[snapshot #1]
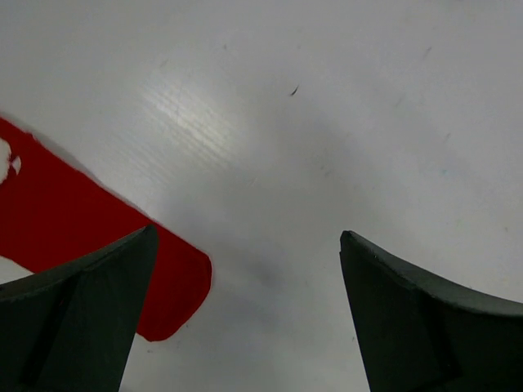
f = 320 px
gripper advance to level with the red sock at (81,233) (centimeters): 5
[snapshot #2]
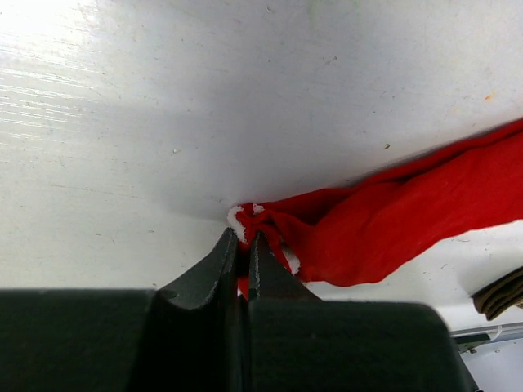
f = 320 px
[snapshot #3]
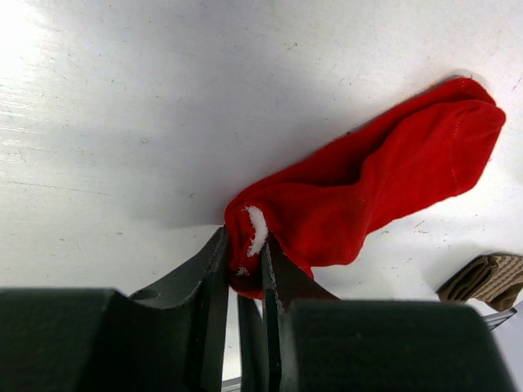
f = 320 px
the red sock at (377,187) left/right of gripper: right
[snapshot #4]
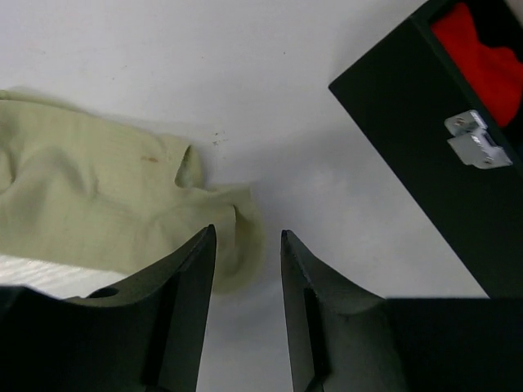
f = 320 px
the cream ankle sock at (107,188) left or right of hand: left
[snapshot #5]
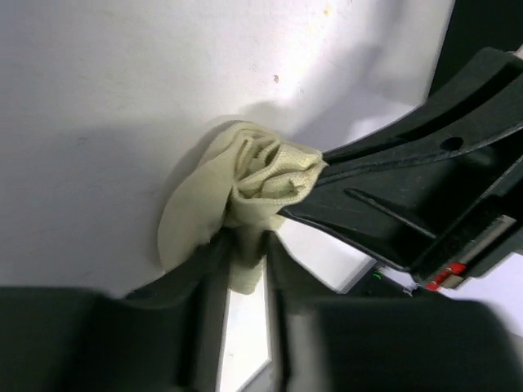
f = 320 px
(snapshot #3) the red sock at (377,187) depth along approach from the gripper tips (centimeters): 2
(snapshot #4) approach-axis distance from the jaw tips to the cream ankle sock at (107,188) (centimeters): 2
